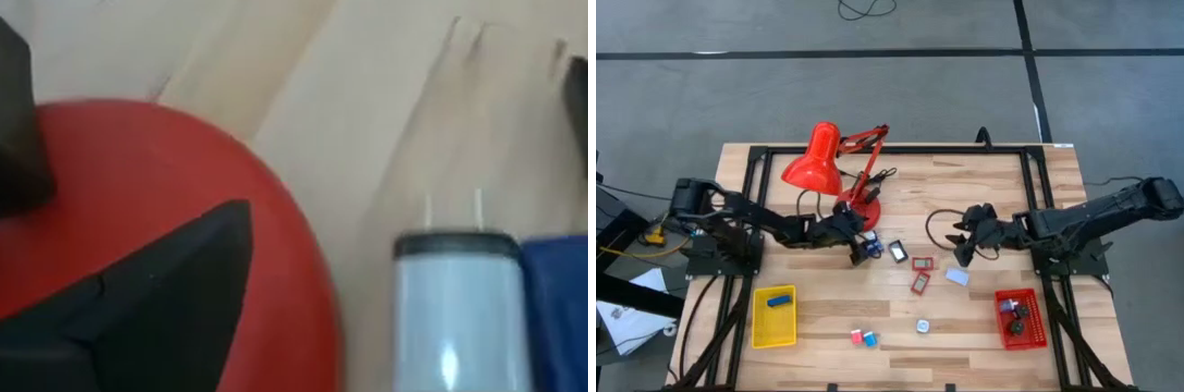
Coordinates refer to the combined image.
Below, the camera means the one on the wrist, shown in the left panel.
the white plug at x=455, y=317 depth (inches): 5
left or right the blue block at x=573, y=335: right
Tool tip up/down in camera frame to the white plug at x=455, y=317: down
